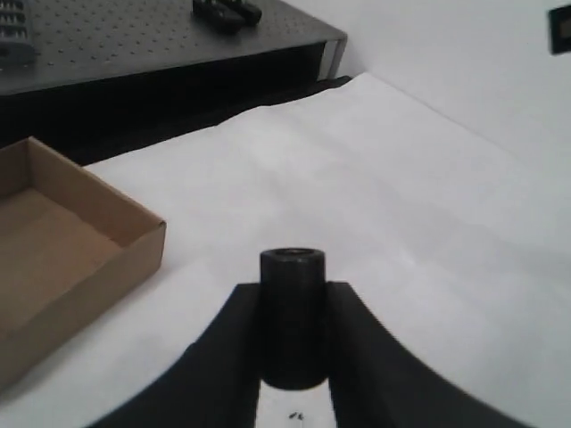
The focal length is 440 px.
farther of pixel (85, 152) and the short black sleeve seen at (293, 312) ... pixel (85, 152)
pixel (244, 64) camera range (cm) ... 63.1
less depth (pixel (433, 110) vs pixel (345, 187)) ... pixel (345, 187)
